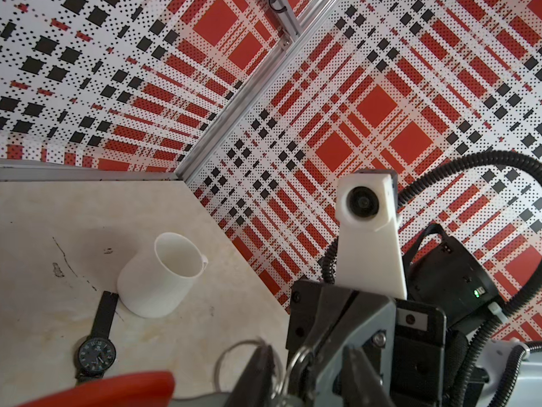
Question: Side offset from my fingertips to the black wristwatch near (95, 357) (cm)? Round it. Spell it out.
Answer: left by twenty-four centimetres

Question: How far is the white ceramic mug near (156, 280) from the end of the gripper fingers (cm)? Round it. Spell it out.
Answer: thirty-six centimetres

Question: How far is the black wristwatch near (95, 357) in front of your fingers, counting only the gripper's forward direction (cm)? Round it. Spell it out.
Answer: sixteen centimetres

